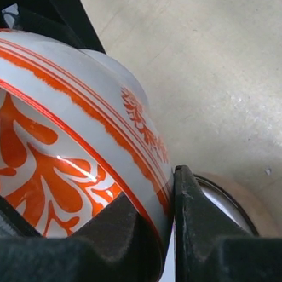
Under 20 centimetres from the camera, the held bowl at [66, 103]?
=> Yes.
How far back from the lens is pixel [280, 89], in cm?
=> Approximately 27.4 centimetres.
Guess how far pixel [263, 109] is from the lens. (in cm)
=> Approximately 28.5 centimetres.
If you measured straight from pixel [165, 233] to pixel [43, 1] with a ruler, what would you get, in cm?
=> Approximately 11.3 centimetres.
Estimate depth: pixel [165, 233]. (in cm)
=> Approximately 10.1 centimetres.
So which is further, pixel [218, 65] or pixel [43, 271]?
=> Pixel [218, 65].
